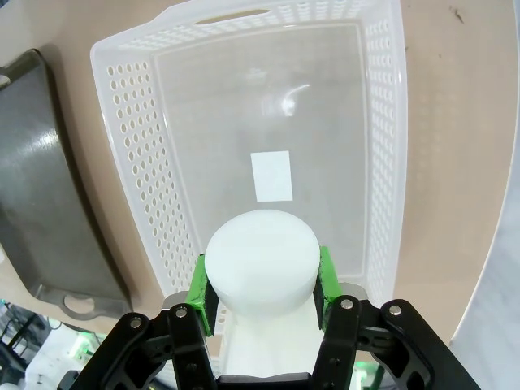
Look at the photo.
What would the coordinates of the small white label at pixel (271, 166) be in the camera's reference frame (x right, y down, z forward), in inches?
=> (0.4, -1.3, 10.9)
